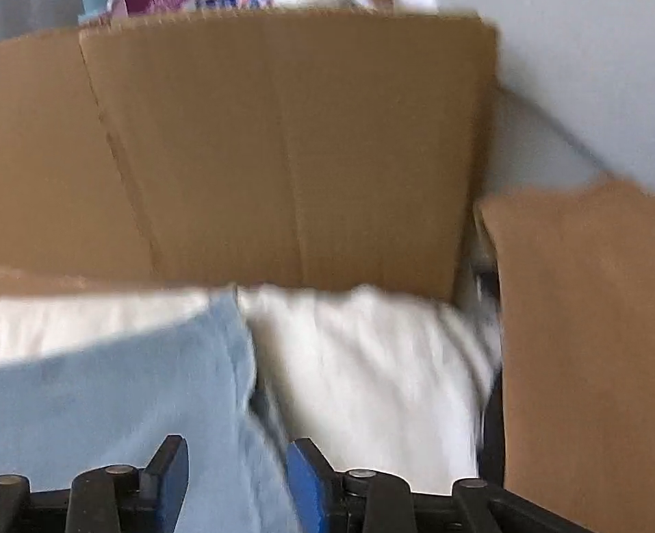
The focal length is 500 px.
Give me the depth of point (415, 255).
33.6 cm
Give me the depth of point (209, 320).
32.6 cm
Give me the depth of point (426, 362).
30.2 cm
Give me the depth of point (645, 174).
28.5 cm
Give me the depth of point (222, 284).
38.8 cm
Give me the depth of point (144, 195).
34.9 cm
